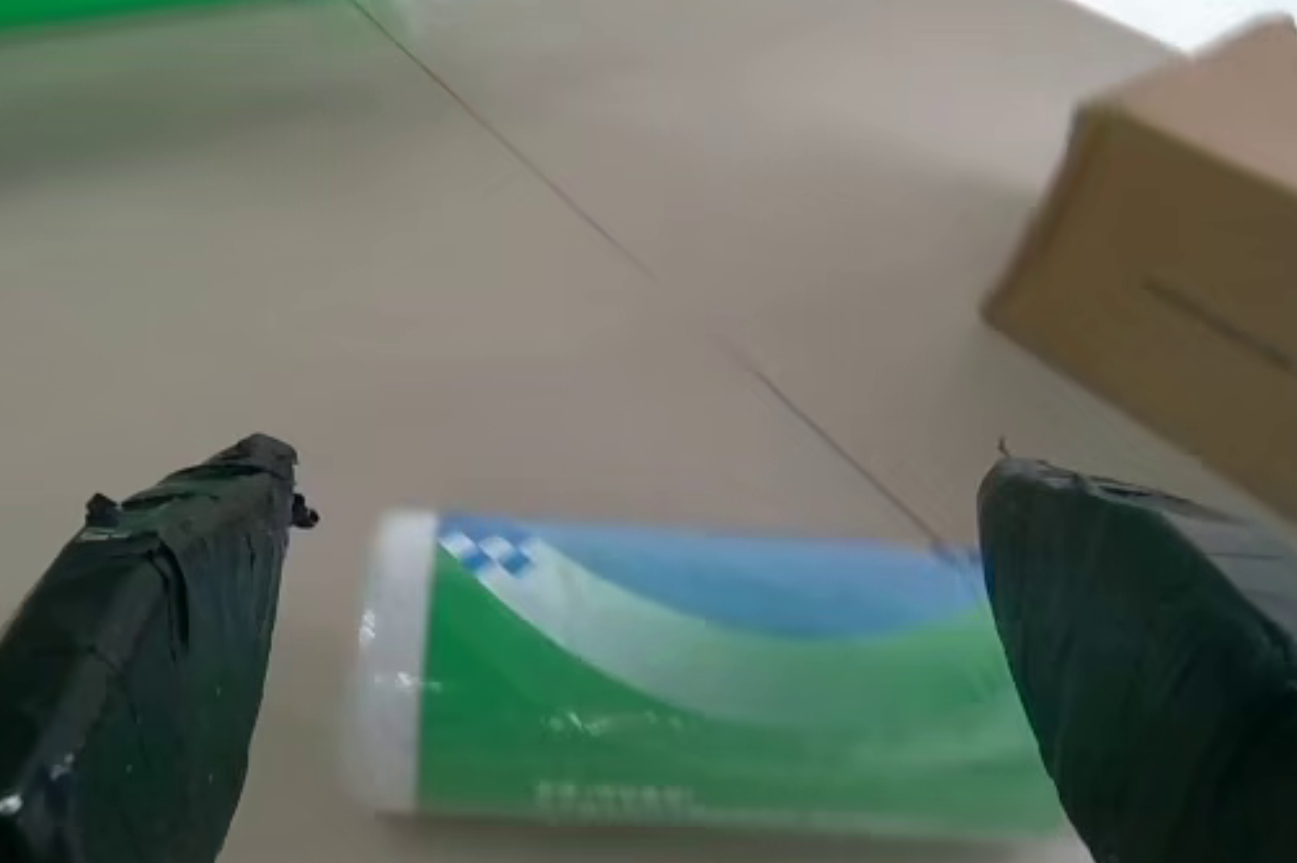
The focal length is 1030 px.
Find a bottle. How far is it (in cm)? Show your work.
Position in the image: (709, 670)
Opposite edges: (702, 826), (718, 537)
Size in the image = sqrt((718 - 702)^2 + (826 - 537)^2) = 289 px
True size ≈ 5.2 cm
Distance from the camera = focal length * true size / size in the image = 1030 * 5.2 / 289 = 18.5 cm
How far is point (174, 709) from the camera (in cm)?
7.0
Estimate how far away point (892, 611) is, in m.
0.185
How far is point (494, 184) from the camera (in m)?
0.373
